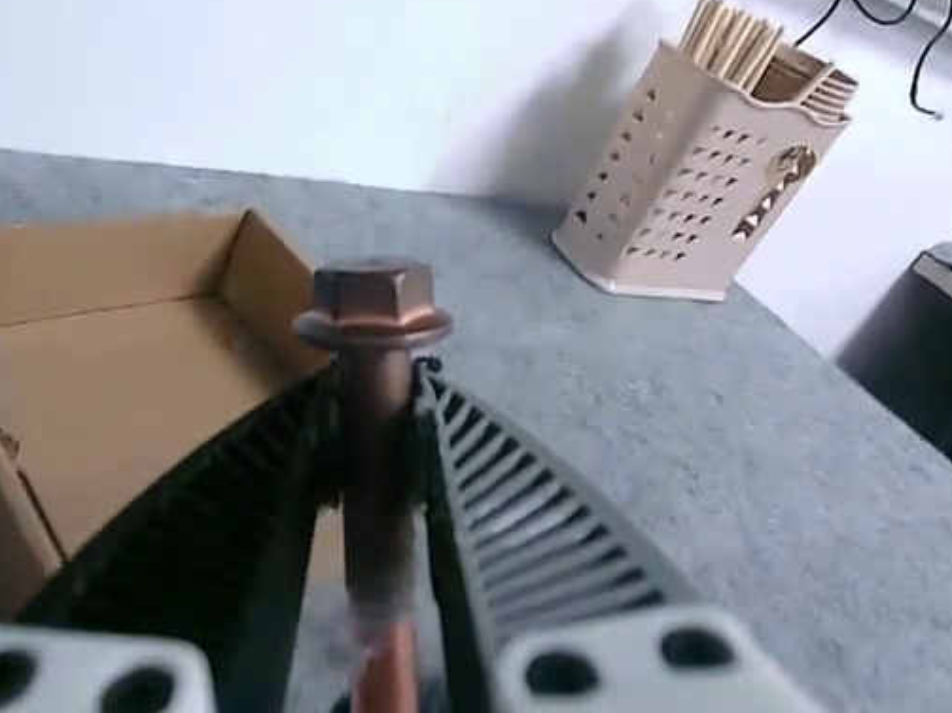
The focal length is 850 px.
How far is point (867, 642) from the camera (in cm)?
38.9
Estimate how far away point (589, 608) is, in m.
0.081
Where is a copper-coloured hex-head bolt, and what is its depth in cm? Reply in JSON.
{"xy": [371, 449], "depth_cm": 12.2}
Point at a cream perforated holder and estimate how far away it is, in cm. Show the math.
Pixel: (706, 191)
Edge pixels: (608, 291), (785, 40)
Span in the image = √((785 − 608)² + (291 − 40)²) = 307 px
True span ≈ 22.3 cm
Distance from the camera = focal length × true span ÷ span in the image = 850 × 22.3 ÷ 307 = 61.7 cm
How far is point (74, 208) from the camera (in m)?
0.430
